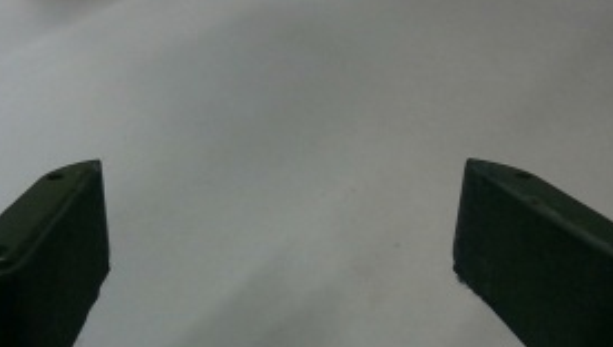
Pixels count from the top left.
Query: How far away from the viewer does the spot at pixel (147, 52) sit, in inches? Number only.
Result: 8.0
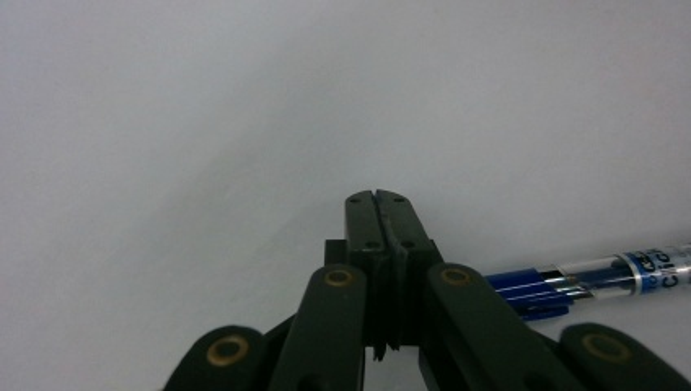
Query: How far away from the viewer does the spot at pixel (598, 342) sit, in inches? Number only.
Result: 2.1
